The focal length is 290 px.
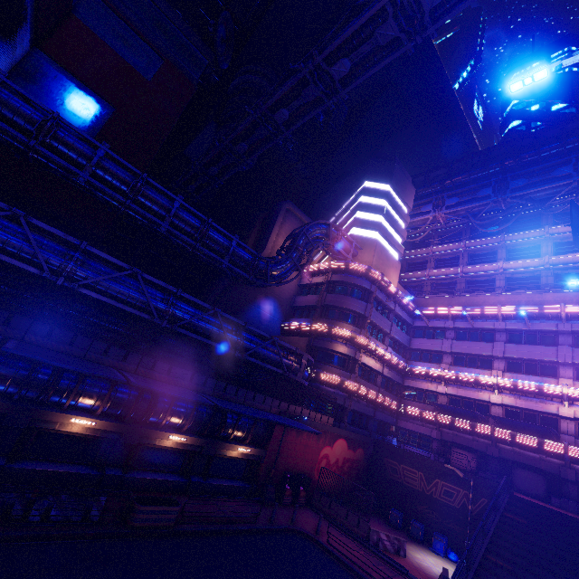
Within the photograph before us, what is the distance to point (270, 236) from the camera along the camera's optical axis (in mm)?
34156

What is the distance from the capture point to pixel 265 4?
171 ft

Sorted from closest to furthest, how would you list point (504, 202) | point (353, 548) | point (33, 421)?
point (33, 421) → point (353, 548) → point (504, 202)

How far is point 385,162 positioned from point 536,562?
40.0 metres

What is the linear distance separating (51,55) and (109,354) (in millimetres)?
26535

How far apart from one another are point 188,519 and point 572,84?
103 metres

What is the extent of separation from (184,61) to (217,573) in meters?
43.0

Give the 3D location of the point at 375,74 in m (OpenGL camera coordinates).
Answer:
(17.55, 43.65, -58.81)

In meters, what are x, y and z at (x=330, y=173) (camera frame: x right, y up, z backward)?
(8.66, 24.46, -60.91)

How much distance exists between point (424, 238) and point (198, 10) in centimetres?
5288

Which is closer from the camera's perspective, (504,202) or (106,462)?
(106,462)

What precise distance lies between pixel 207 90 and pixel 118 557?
212 ft

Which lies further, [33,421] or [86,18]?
[86,18]

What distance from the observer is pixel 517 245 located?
40875mm

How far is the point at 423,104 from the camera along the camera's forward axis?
61719 mm

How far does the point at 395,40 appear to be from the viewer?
46.6 ft

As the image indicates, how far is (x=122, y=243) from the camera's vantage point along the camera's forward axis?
35844mm

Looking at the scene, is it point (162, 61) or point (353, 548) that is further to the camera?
point (162, 61)

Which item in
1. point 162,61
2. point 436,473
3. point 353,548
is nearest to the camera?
point 353,548

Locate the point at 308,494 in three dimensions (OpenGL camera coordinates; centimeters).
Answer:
(159, -1680, -2373)

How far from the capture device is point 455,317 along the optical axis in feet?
114

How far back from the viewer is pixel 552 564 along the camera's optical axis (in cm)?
1642

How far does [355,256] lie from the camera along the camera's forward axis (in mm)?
34344
